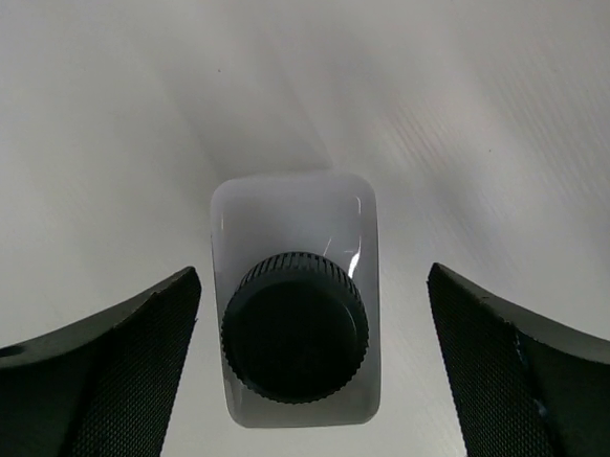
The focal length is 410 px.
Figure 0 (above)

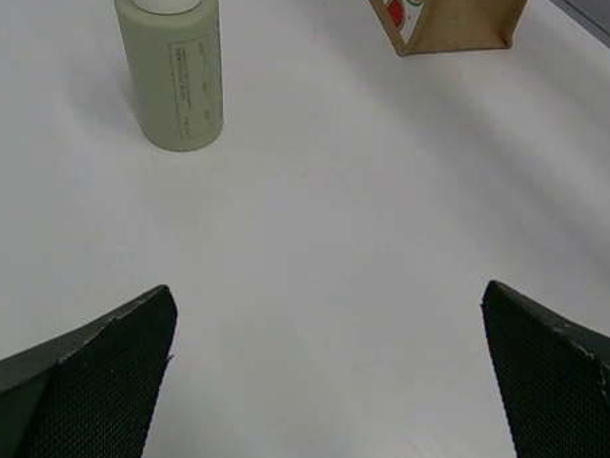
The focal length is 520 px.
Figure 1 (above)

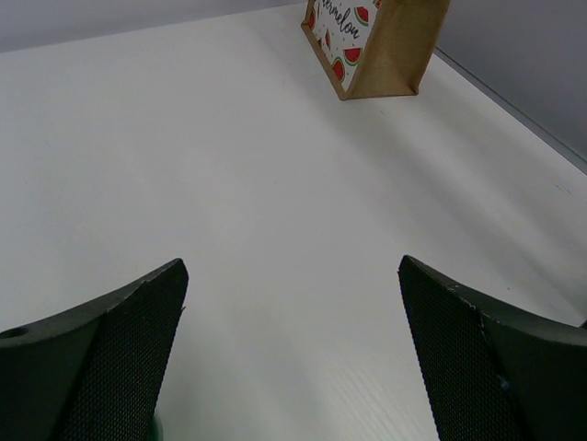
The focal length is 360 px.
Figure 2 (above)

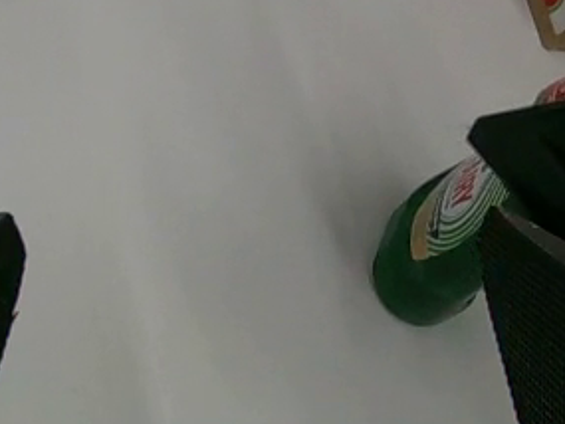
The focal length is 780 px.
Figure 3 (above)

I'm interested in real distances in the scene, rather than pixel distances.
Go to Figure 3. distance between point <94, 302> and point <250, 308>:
7.7 centimetres.
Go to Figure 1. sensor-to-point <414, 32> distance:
51.3 centimetres.
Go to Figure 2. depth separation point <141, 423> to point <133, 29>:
48.0 centimetres.
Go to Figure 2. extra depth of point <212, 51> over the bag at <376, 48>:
7.5 centimetres.
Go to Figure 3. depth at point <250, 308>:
39.2 centimetres.
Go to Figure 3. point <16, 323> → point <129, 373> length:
5.5 centimetres.
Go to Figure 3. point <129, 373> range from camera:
35.5 centimetres.
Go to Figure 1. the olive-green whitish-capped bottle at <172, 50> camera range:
34.6 centimetres.
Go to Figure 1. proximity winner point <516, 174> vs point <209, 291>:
Point <209, 291>.
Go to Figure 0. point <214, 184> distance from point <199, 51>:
8.1 centimetres.
